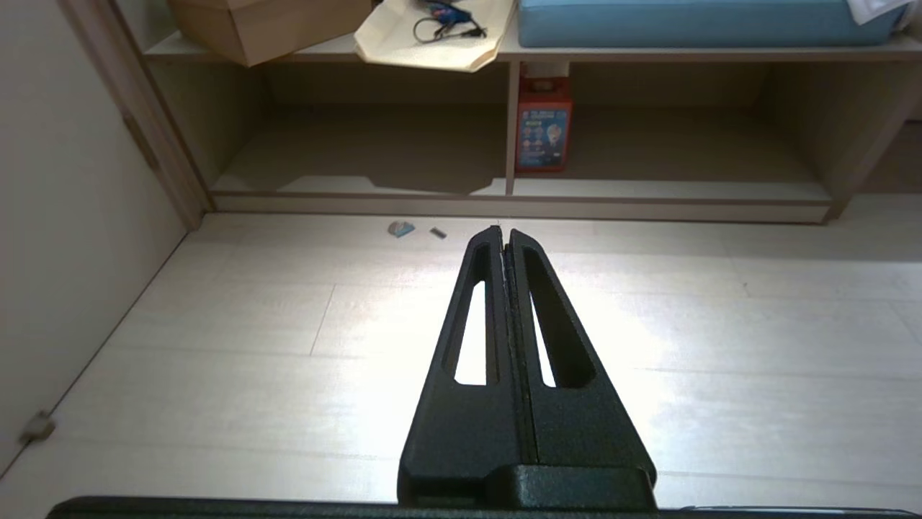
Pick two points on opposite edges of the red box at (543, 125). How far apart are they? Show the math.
Real size ≈ 22.5 cm
Edge pixels: (542, 170), (546, 78)
Apparent size = sqrt((546 - 542)^2 + (170 - 78)^2) = 92 px
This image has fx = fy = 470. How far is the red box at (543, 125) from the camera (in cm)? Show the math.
Depth = focal length * real size / apparent size = 470 * 22.5 / 92 = 114.9 cm
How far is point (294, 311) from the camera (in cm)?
100.7
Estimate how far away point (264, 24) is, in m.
0.878
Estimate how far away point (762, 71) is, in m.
1.383
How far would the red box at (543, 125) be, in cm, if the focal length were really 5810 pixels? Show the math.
Depth = focal length * real size / apparent size = 5810 * 22.5 / 92 = 1420.9 cm
